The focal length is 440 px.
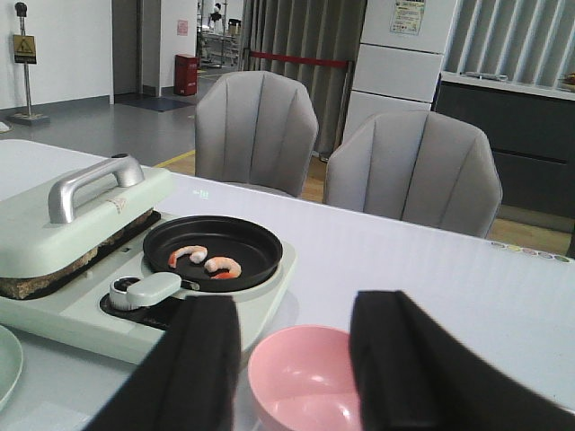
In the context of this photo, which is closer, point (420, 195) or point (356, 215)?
point (356, 215)

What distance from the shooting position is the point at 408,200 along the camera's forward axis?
4.371 feet

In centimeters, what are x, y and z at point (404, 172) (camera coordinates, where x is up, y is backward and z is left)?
(9.7, -132.8, -35.9)

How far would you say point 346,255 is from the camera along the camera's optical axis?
717 mm

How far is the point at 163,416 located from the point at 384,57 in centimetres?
330.0

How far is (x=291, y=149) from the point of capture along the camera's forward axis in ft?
5.80

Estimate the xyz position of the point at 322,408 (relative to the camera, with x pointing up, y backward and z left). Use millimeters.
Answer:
(-179, -393, -33)

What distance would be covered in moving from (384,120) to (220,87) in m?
0.74

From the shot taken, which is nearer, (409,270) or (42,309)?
(42,309)

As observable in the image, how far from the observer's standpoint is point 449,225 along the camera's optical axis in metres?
1.25

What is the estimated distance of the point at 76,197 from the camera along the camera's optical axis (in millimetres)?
503

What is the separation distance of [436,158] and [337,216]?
560mm

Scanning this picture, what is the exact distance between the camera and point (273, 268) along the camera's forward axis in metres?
0.50

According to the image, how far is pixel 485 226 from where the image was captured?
1.16 metres

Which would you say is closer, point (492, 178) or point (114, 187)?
point (114, 187)

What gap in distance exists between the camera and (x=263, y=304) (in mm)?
459

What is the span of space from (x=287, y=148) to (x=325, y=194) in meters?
0.54

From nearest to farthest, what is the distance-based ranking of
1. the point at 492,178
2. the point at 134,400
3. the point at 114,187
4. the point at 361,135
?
the point at 134,400
the point at 114,187
the point at 492,178
the point at 361,135

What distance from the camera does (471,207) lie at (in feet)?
3.92

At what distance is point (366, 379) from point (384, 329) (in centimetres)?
1.1

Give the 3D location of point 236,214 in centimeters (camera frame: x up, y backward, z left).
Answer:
(-1.7, -81.9, 9.0)

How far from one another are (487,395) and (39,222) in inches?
18.19

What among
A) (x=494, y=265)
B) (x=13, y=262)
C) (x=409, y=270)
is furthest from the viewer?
(x=494, y=265)
